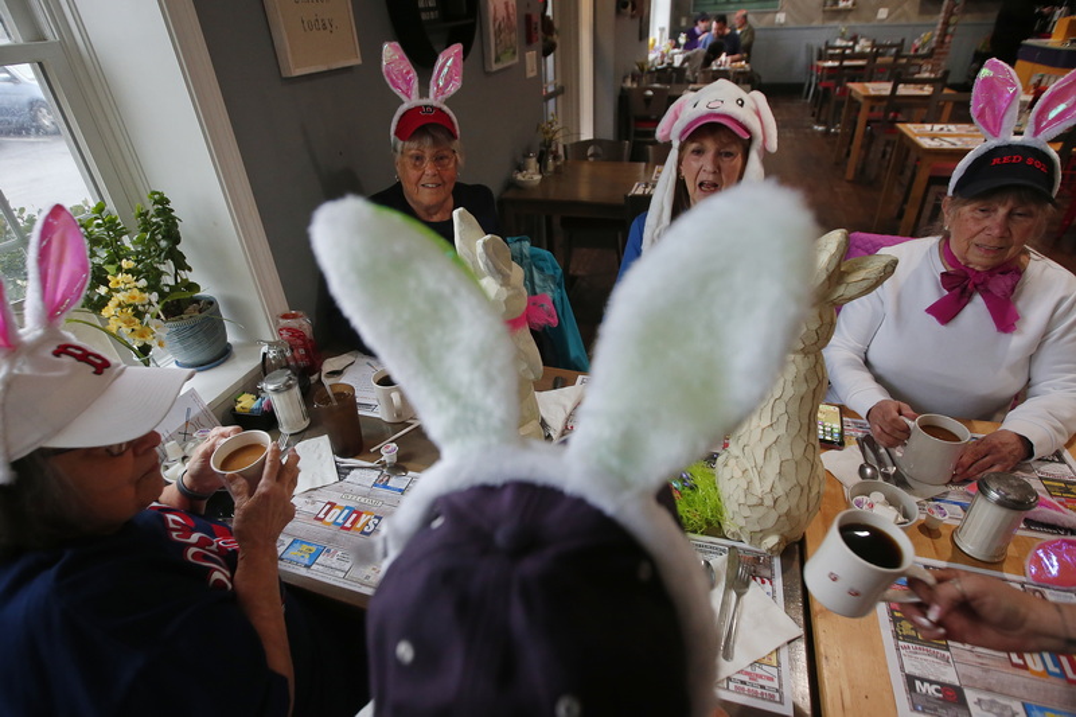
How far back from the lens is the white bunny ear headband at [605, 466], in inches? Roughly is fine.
About 16 inches.
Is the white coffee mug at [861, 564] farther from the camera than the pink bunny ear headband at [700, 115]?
No.
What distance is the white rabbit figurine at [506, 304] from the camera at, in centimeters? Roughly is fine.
Roughly 82 centimeters.
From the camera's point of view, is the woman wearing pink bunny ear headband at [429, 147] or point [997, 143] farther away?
The woman wearing pink bunny ear headband at [429, 147] is more distant.
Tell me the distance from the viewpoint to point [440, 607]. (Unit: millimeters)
375 millimeters or so.
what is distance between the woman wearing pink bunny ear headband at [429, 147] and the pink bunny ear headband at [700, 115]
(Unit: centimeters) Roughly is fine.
I'd say 58 centimeters.
